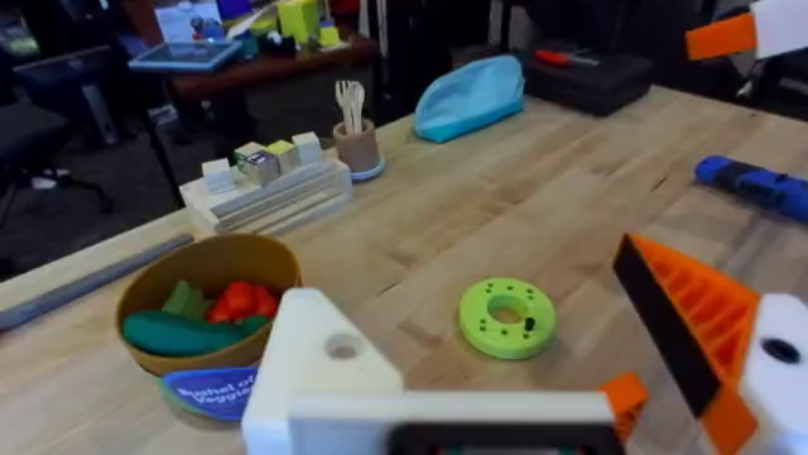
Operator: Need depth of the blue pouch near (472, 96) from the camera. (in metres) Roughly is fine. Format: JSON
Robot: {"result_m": 0.75}
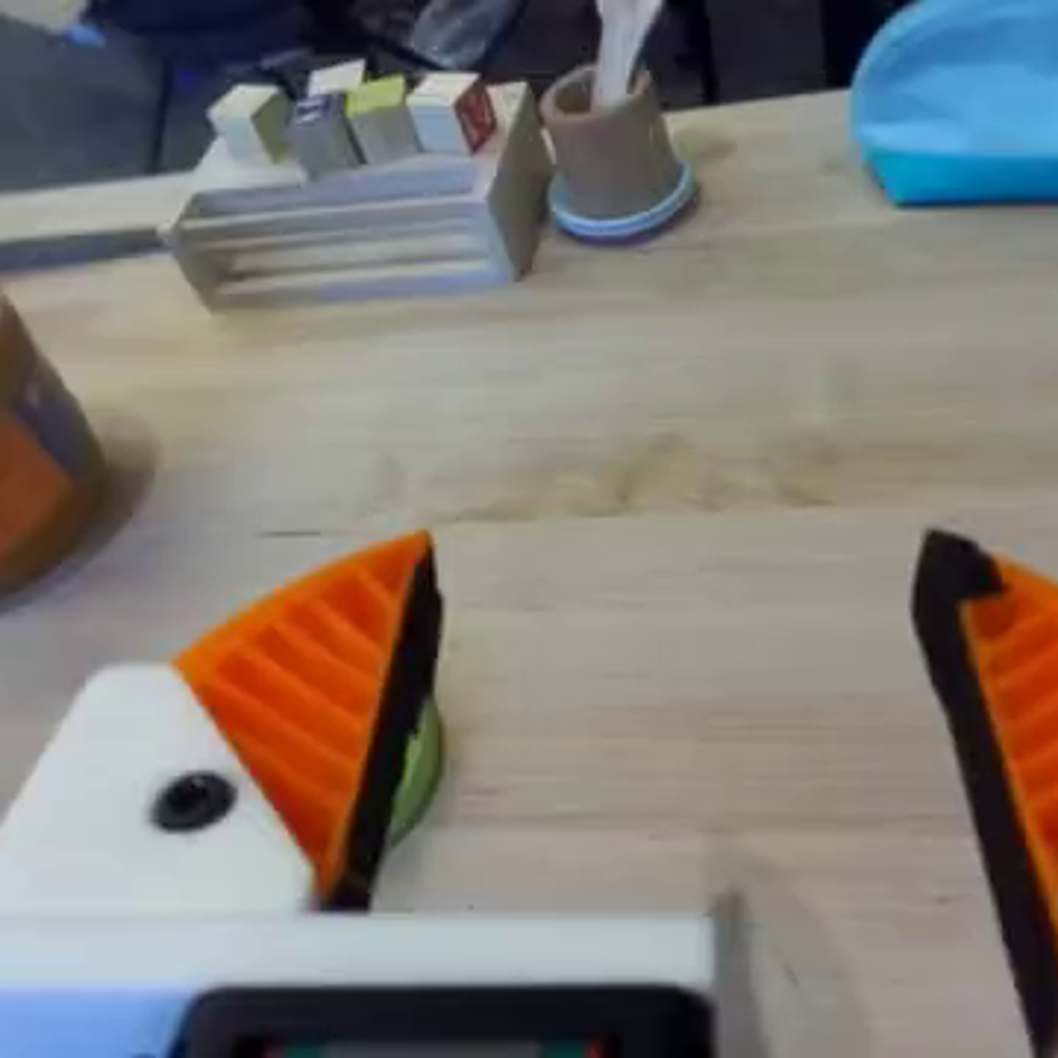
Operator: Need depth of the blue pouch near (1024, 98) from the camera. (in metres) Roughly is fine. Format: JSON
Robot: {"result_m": 0.50}
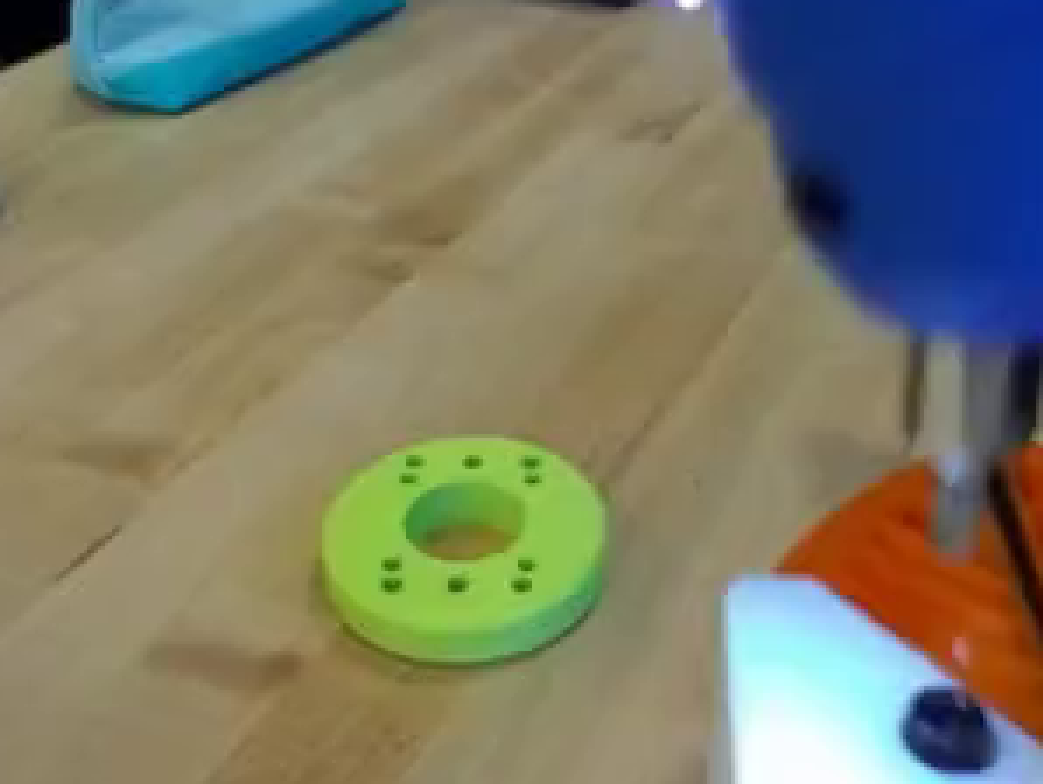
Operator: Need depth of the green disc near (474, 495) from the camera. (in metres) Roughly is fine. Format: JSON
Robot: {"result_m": 0.41}
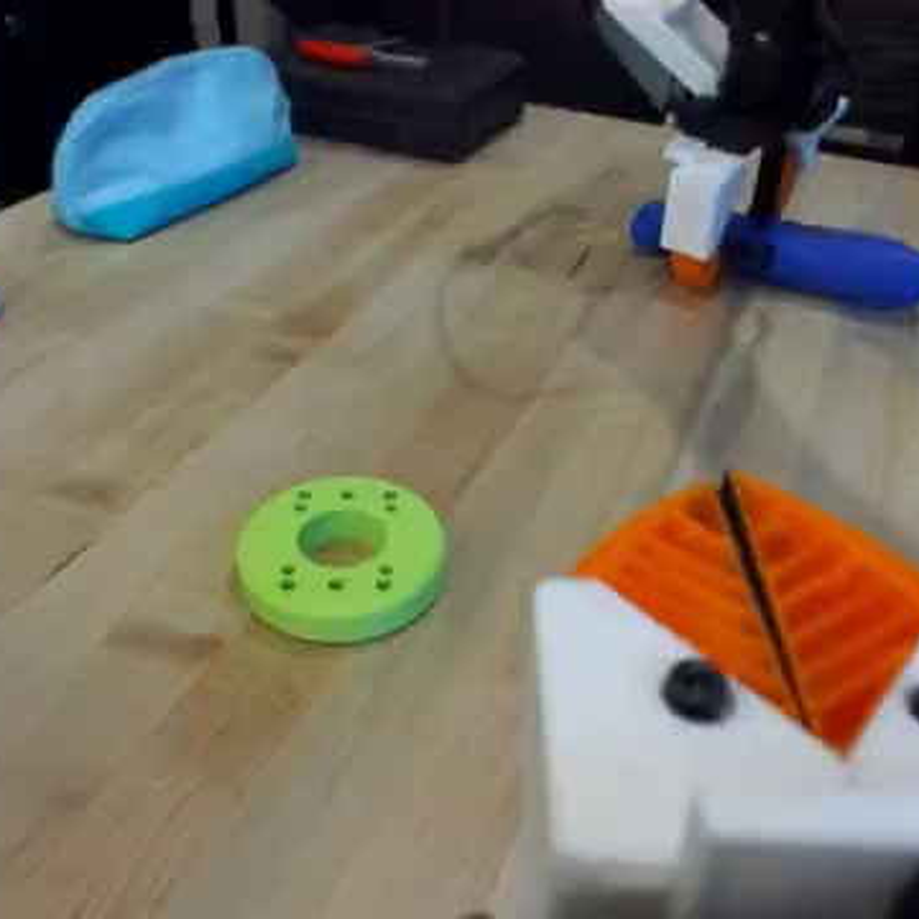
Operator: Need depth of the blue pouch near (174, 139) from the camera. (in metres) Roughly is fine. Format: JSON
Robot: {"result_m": 0.68}
